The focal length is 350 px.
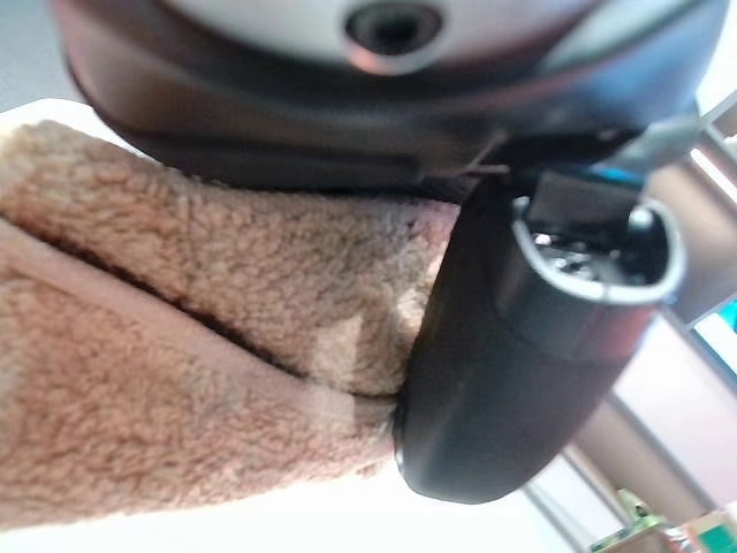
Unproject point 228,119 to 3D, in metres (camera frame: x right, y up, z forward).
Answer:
(-0.025, 0.027, 0.054)

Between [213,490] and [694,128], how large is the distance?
12.3 centimetres

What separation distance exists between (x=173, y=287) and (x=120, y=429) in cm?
3.4

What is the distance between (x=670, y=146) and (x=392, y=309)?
0.204 ft

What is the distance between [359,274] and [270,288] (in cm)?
2.1

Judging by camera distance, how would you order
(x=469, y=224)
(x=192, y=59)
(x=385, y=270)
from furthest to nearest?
(x=385, y=270) > (x=469, y=224) > (x=192, y=59)

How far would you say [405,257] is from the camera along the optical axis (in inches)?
3.44

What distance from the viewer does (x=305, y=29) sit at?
0.136 feet

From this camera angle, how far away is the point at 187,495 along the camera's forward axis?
80 millimetres

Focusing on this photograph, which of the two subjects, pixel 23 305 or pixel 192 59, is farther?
pixel 23 305

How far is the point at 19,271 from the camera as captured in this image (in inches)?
2.83

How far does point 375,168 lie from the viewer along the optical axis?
6.4 cm

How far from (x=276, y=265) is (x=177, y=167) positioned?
2.7cm

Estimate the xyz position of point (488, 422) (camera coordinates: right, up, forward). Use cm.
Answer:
(1.9, -2.4, 6.3)

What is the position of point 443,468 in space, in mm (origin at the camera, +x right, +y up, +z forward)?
(12, -37, 73)

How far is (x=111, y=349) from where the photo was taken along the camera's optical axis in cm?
7.9

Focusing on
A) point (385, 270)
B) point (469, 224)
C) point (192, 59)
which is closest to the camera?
point (192, 59)

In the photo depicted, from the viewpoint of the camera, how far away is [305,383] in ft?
0.284

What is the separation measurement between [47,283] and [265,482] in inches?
2.54

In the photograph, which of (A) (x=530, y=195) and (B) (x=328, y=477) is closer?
(A) (x=530, y=195)

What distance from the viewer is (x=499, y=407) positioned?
0.061m

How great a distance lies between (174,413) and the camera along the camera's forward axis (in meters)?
0.082
